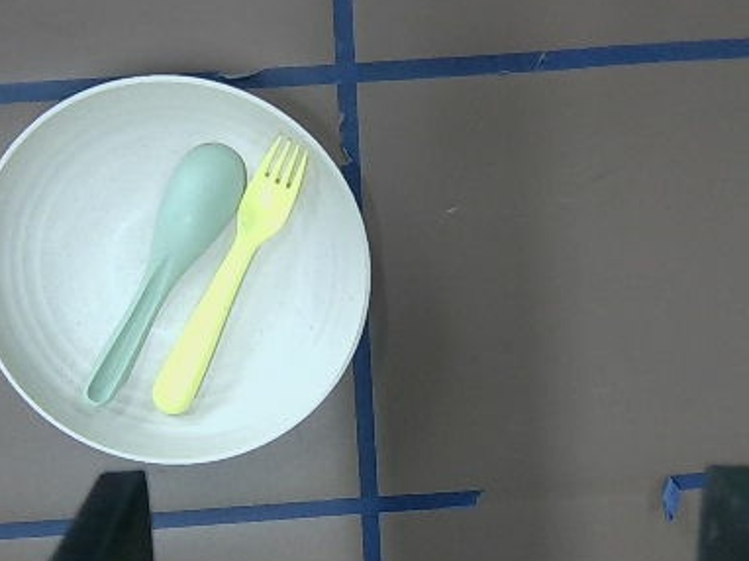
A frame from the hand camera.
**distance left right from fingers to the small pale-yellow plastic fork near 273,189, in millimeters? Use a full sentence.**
With respect to the gripper tips, the lateral displacement of the small pale-yellow plastic fork near 273,189 is 61 mm to the left.

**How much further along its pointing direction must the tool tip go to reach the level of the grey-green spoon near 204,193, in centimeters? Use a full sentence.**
Along the tool axis, the grey-green spoon near 204,193 sits beyond the tool tip by 31.2 cm.

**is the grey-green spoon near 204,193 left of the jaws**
yes

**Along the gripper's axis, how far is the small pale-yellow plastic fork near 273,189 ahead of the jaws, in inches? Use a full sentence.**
Only counting the approach direction, the small pale-yellow plastic fork near 273,189 is forward of the fingertip plane by 12.5 in.

